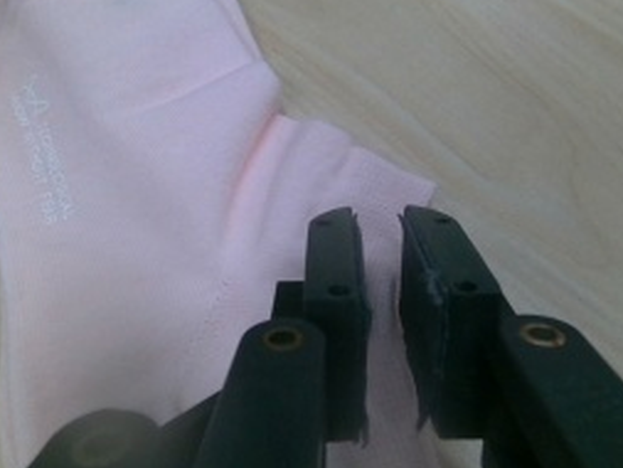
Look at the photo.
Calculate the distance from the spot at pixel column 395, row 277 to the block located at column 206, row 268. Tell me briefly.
No block in view, so I can't say.
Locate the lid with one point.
No lid in view, so I can't say.
